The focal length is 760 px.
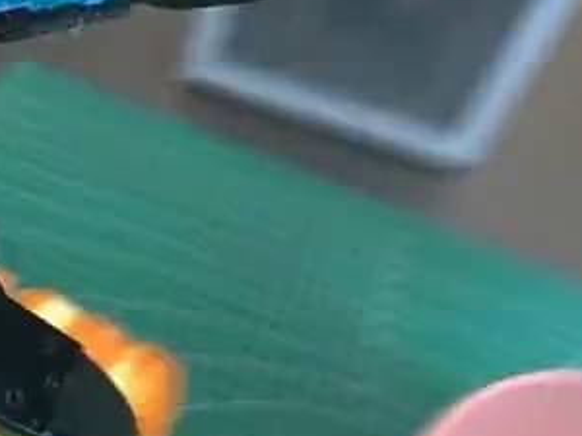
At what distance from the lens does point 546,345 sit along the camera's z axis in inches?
16.00

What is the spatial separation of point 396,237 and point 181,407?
0.160 meters

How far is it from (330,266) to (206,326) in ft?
0.256

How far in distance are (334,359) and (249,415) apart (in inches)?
2.07

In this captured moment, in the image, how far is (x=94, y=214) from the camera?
0.387 m

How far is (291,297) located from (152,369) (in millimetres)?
111

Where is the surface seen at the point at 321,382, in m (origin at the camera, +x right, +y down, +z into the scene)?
(0.012, 0.073, 0.357)

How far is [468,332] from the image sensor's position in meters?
0.399

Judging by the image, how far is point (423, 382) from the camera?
14.65 inches

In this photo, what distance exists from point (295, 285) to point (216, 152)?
97mm

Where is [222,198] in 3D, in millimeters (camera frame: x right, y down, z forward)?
(-38, -11, 416)

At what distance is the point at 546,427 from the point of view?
0.290 meters

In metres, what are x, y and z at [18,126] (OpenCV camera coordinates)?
(-0.154, -0.051, 0.414)

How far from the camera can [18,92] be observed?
434mm

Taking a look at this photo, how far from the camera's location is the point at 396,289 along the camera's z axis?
0.406 m

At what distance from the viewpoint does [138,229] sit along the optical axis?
38.8 centimetres

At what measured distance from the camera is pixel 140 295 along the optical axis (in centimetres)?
36.1
